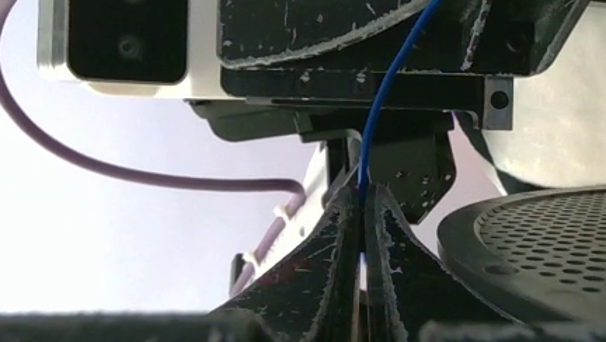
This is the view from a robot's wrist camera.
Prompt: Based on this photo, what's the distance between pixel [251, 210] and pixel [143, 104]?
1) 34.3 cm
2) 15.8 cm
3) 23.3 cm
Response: 3

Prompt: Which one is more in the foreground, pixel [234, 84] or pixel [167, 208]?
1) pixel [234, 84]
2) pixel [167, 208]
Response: 1

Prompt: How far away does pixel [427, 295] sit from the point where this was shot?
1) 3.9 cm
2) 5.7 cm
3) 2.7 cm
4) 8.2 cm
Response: 4

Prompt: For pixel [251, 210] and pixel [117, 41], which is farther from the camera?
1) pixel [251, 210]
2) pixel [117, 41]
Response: 1

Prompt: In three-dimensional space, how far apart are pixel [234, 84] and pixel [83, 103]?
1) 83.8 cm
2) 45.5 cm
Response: 1

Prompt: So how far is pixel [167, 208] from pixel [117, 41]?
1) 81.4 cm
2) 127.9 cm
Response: 1

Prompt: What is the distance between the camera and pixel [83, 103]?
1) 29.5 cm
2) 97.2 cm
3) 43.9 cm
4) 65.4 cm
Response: 2

